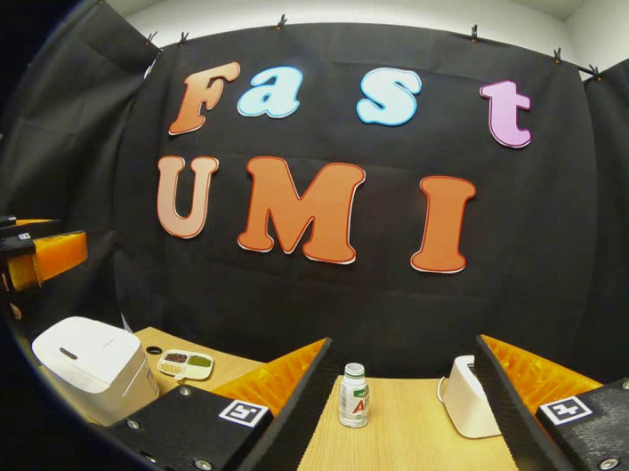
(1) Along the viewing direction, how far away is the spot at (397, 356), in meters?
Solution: It's about 0.791m away.
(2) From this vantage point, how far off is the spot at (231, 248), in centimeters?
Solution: Maybe 91.3cm.
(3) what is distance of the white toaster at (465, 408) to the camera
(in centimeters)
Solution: Around 41.4cm.
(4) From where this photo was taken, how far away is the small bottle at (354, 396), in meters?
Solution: Depth: 0.478m.
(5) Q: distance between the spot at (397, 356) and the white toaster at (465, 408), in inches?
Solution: Roughly 14.9in in a straight line.
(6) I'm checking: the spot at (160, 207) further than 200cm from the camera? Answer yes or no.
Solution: no
